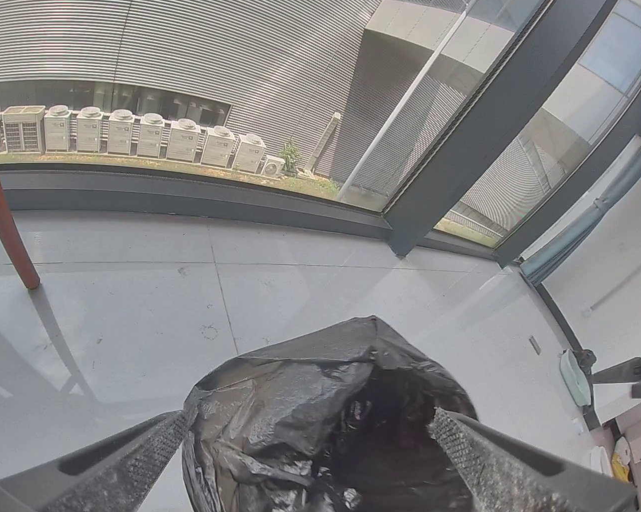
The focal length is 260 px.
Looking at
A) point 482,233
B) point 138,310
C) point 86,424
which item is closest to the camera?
point 86,424

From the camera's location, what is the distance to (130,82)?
1.161ft

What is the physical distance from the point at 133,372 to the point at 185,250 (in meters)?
0.26

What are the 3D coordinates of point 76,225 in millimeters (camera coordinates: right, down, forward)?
(-460, -74, 375)

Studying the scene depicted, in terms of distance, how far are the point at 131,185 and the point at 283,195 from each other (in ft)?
1.21

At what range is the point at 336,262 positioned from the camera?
696mm

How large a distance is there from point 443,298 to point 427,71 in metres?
0.73

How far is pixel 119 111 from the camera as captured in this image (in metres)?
0.38

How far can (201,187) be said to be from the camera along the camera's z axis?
54.4 cm

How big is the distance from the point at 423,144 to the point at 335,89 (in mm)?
373

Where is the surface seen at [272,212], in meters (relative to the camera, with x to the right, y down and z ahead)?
(-0.117, -0.108, 0.638)

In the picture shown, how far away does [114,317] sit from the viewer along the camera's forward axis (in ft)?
1.04

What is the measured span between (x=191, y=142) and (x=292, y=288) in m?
0.38

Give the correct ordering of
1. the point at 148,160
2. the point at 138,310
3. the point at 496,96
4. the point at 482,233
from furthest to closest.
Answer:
1. the point at 482,233
2. the point at 496,96
3. the point at 148,160
4. the point at 138,310

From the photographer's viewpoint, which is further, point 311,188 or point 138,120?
point 311,188

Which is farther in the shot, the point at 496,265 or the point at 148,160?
the point at 496,265

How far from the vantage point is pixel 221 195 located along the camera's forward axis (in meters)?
0.56

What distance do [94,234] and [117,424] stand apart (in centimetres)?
34.4

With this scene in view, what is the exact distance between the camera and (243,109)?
0.50 meters

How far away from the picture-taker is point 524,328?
130.0cm

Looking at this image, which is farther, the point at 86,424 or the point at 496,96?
the point at 496,96

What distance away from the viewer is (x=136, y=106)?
390 mm

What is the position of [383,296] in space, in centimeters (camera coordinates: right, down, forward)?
(17.5, 11.0, 70.5)
